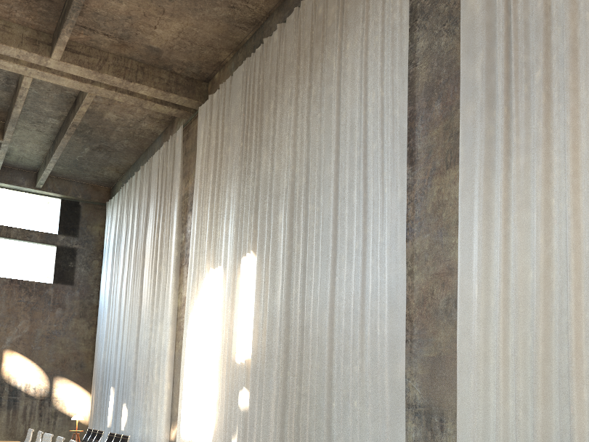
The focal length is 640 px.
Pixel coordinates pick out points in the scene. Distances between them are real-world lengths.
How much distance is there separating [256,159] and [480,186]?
20.2ft

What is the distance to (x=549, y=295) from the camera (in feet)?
20.0

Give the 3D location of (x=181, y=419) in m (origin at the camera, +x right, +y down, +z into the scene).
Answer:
(-2.47, 4.33, 13.51)

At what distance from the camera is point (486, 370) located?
653cm

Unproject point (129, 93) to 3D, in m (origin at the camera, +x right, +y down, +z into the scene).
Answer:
(-3.94, -3.00, 15.80)

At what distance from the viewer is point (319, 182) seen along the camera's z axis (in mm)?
10265

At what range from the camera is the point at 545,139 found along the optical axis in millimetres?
6497

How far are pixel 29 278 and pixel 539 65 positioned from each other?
155 ft

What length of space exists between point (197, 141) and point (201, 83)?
1496mm

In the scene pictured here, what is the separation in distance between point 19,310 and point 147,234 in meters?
6.67

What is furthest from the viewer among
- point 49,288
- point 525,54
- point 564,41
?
point 49,288

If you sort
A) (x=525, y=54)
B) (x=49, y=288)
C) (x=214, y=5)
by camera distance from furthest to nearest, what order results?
(x=49, y=288) → (x=214, y=5) → (x=525, y=54)

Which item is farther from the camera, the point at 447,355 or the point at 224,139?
the point at 224,139

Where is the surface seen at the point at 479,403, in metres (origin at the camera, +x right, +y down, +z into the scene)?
(1.93, 1.88, 6.45)

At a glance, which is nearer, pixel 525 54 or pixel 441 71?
pixel 525 54

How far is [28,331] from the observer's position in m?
21.4

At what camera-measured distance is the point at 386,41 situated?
9.35m

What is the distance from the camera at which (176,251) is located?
624 inches

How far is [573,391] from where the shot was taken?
554cm

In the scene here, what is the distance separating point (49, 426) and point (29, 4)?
13.8 m

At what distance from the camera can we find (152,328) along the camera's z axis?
16.5 meters

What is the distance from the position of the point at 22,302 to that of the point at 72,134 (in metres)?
6.30

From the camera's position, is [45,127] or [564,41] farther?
[45,127]
